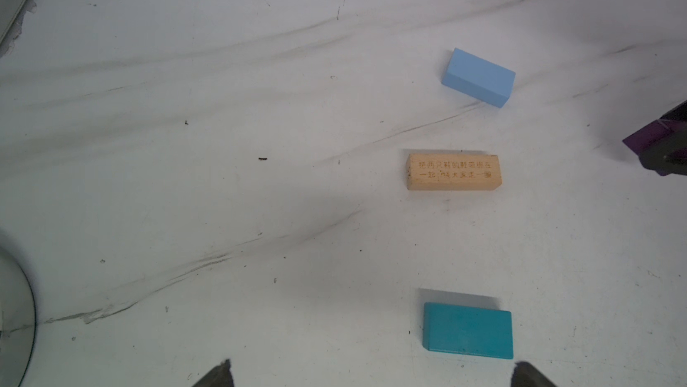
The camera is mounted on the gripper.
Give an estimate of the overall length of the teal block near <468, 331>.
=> 6.2 centimeters
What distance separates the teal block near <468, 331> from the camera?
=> 19.0 centimeters
